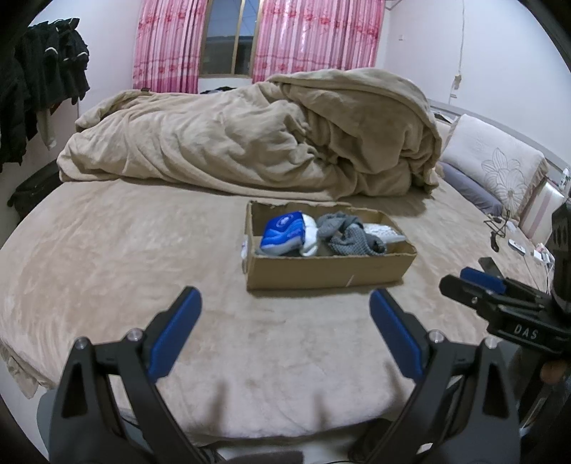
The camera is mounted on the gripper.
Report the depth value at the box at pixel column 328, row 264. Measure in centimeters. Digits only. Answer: 26.4
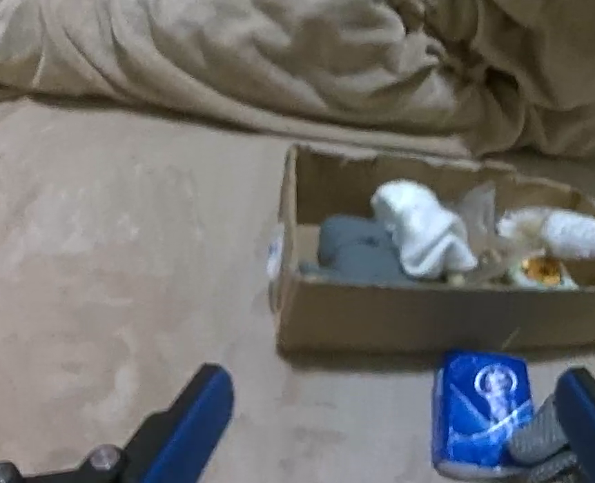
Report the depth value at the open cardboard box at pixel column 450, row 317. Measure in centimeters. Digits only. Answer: 21.5
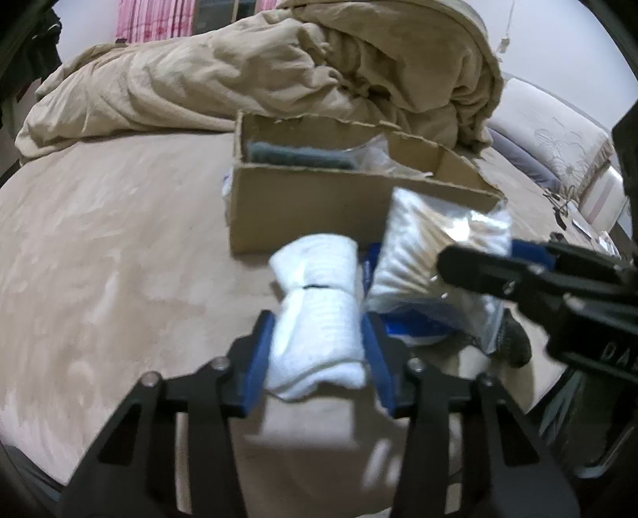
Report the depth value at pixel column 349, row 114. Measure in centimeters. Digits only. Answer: 36.9
